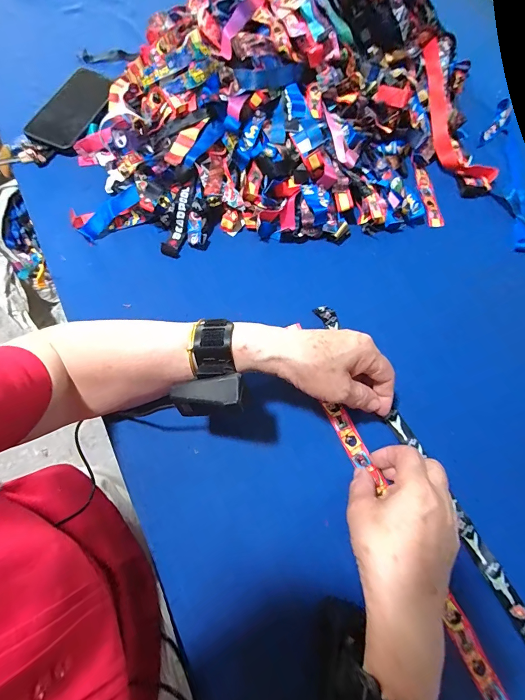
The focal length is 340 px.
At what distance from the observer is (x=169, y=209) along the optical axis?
44.7 centimetres

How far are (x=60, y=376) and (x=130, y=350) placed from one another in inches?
2.56

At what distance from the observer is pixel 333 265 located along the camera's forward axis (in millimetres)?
479

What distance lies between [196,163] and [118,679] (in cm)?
52.0

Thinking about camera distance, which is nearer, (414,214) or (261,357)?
(261,357)

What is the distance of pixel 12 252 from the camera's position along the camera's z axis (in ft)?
3.095

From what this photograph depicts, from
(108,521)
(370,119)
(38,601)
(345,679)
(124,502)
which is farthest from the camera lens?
(370,119)

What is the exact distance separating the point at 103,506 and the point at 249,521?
0.186 m

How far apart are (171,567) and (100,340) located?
23.1 centimetres

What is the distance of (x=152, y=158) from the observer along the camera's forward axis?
46.0 centimetres

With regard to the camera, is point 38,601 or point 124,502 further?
point 124,502

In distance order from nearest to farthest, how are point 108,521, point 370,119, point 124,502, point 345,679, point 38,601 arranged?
1. point 38,601
2. point 345,679
3. point 108,521
4. point 124,502
5. point 370,119

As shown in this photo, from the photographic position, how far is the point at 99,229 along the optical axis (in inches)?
17.72

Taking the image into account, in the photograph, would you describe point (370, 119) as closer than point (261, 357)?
No

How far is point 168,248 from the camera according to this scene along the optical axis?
0.442 m

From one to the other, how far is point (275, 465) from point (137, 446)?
0.149 metres

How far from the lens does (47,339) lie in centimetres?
31.5

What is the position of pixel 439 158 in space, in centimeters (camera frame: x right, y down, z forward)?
(27.2, -29.5, 52.5)

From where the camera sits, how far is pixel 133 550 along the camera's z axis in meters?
0.400

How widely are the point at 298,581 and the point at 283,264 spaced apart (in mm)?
373

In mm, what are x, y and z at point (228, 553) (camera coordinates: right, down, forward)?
(-33, 200, 334)

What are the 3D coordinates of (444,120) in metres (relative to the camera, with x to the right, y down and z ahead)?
(0.281, -0.354, 0.525)

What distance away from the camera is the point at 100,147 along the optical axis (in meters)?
0.501
